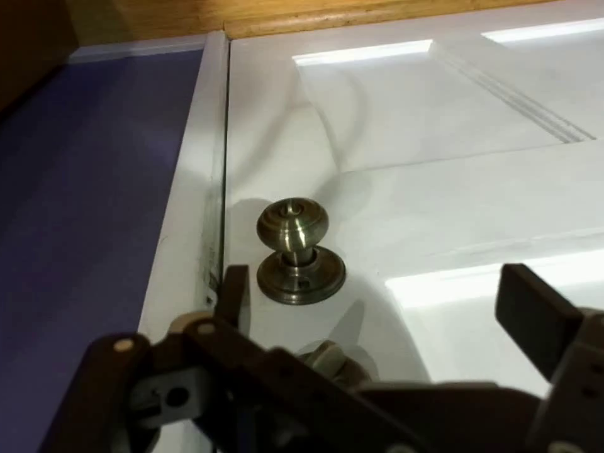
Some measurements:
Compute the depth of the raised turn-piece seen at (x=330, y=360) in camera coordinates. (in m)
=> Its depth is about 0.260 meters.
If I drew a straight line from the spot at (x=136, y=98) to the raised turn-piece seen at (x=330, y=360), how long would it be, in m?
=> roughly 0.654 meters
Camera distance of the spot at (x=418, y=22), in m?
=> Its depth is about 1.091 meters.
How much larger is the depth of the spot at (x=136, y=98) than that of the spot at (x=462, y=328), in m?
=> 0.440 meters behind.
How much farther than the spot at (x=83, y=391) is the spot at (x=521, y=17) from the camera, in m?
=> The spot at (x=521, y=17) is 0.949 meters farther back.
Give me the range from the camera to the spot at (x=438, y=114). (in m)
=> The camera is 0.655 meters from the spot at (x=438, y=114).
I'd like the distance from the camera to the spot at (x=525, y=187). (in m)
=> About 0.439 meters from the camera.
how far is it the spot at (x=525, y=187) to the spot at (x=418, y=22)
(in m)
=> About 0.788 meters apart.
